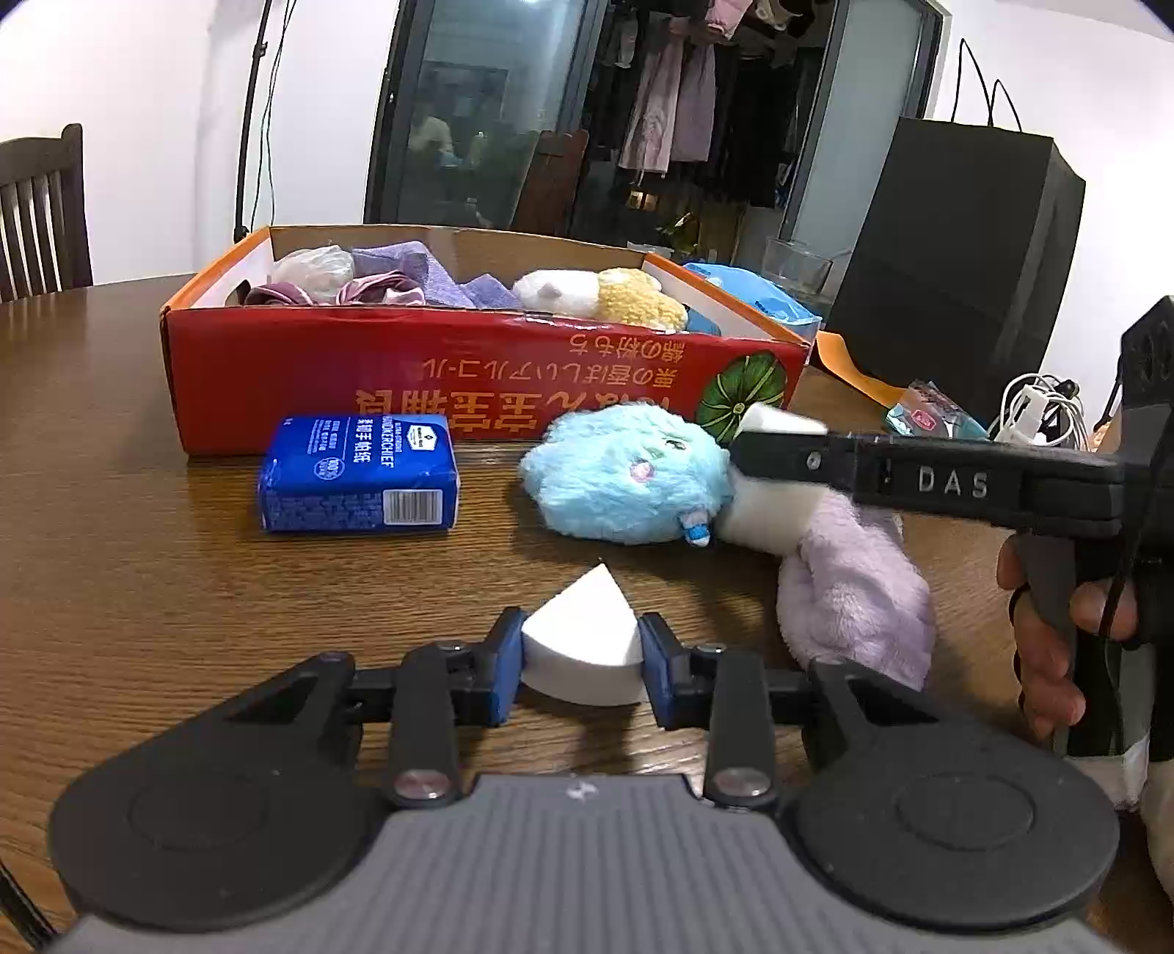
**Looking at the fluffy blue plush toy, how wide is it in cm? Use a full sentence.**
The physical width of the fluffy blue plush toy comes out to 8 centimetres.

**So which is further, the white wedge-shaped foam sponge or the red cardboard box? Use a full sentence.**
Ranking the white wedge-shaped foam sponge and the red cardboard box by depth, the farther comes out as the red cardboard box.

**Need depth of the fluffy blue plush toy from the camera. Give it in cm. Use a full sentence.**
The fluffy blue plush toy sits 20 centimetres from the camera.

**How much distance separates the camera from the brown wooden desk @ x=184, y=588 in cm? Use a full sentence.**
Along the camera's viewing axis, the brown wooden desk is 15 centimetres out.

